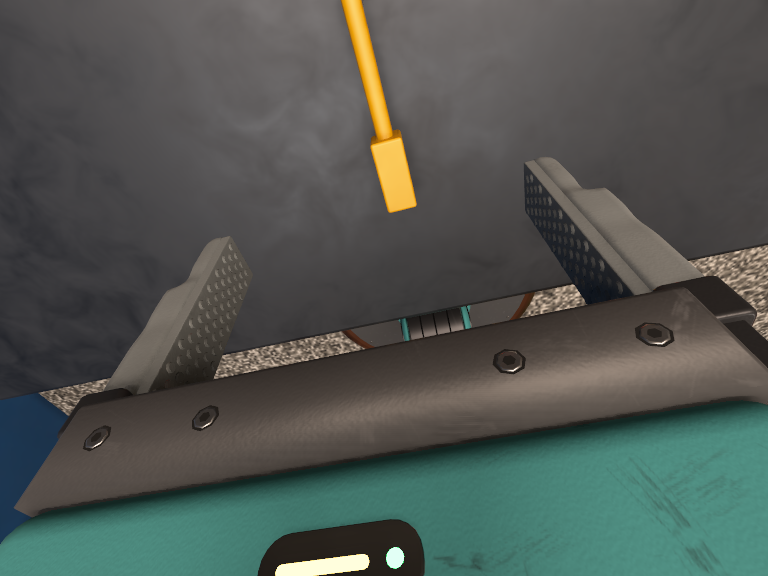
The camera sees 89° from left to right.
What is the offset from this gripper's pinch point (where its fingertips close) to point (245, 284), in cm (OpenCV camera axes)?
(-5.2, 2.4, 0.3)

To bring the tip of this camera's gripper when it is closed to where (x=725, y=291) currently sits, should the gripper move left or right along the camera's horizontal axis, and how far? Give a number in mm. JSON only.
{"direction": "right", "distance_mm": 66}

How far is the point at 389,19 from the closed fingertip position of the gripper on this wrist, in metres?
0.27

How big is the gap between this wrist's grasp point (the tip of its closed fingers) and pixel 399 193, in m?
0.24

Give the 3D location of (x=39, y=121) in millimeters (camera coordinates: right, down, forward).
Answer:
(-323, -156, 368)

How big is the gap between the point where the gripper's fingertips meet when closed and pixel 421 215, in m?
0.30

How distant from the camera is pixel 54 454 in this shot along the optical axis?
6.8 cm

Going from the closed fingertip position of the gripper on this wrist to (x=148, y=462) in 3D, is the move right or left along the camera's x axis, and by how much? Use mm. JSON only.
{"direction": "left", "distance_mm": 34}

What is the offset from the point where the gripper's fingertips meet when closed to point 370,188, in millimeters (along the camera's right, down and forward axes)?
(-12, -81, 269)

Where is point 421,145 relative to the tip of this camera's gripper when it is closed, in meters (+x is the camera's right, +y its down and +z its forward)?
(0.040, -0.117, 0.242)

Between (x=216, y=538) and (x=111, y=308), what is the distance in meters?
0.57

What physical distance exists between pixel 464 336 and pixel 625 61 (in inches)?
16.08

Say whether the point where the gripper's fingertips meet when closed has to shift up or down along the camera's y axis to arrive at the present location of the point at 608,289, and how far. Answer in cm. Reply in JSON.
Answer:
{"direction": "down", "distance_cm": 2.5}

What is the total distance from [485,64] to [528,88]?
47 mm

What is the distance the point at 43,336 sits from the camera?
540 mm

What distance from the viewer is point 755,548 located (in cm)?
3.6

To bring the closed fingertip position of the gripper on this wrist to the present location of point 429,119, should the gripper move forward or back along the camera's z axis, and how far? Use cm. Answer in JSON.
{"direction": "forward", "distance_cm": 22.6}

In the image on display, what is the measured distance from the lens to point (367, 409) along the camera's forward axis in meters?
0.06

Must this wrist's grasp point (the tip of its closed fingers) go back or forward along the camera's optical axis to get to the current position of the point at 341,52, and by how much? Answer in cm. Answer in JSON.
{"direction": "forward", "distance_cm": 19.0}

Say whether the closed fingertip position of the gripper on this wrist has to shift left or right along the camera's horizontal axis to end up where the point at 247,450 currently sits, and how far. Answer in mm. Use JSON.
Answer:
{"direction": "left", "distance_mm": 18}
